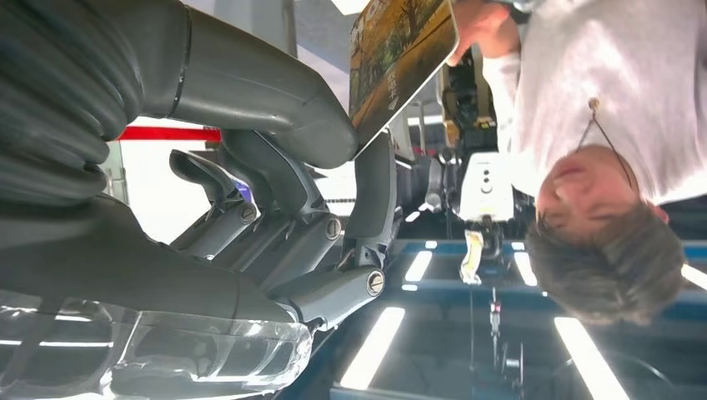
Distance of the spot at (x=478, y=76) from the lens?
Depth: 2.04m.
